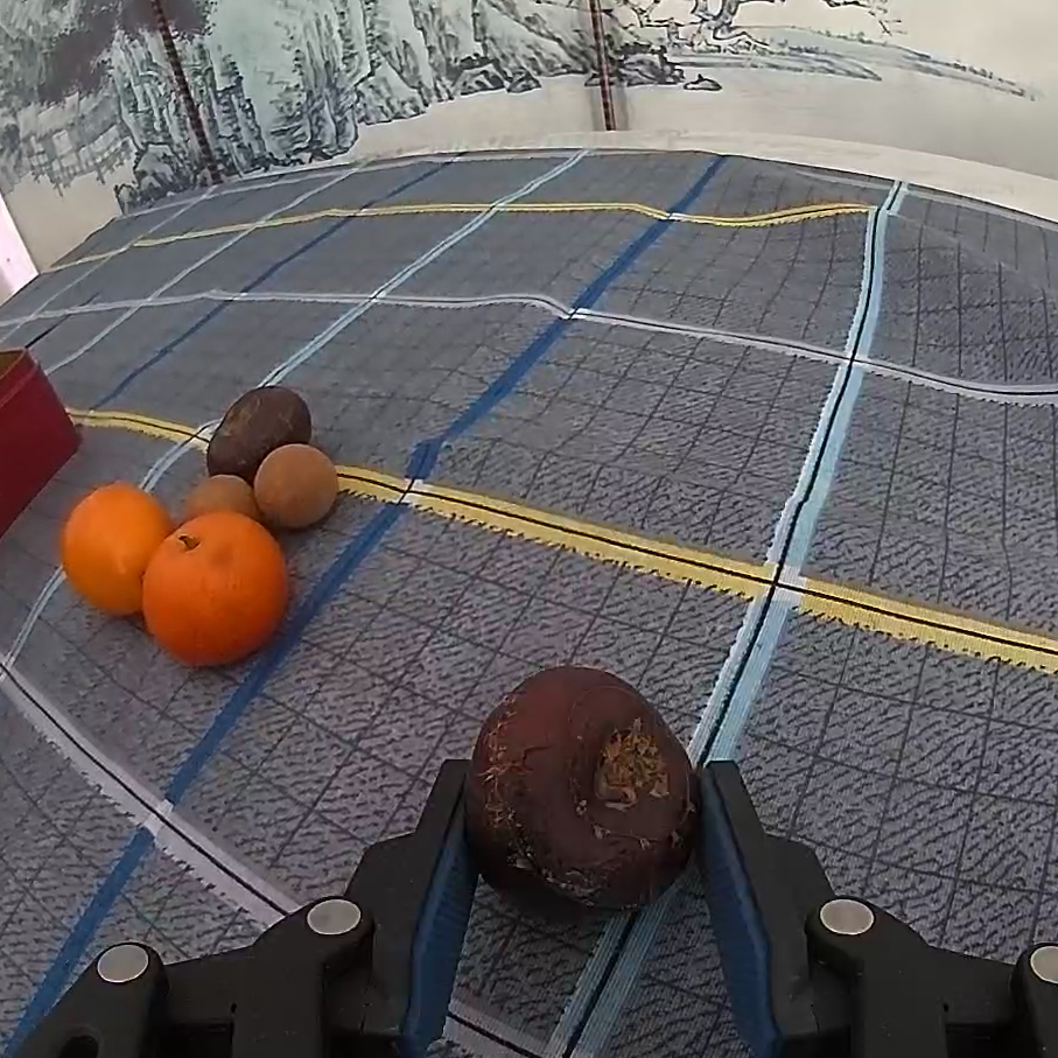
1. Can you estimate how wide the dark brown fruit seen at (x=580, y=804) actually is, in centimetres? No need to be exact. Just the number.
4
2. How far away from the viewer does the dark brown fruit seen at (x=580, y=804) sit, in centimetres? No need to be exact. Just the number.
10
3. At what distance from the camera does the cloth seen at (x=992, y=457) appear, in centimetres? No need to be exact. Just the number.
18
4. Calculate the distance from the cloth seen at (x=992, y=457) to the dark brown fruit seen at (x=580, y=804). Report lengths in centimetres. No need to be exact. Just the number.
16
